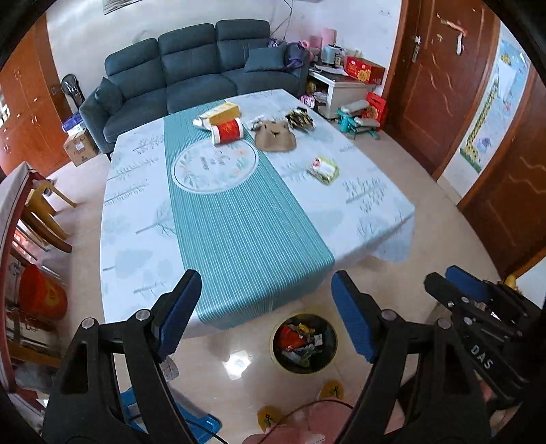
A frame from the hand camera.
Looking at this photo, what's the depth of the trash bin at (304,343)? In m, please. 0.716 meters
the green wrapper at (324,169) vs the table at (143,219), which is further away The green wrapper
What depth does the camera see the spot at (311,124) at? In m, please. 0.506 meters
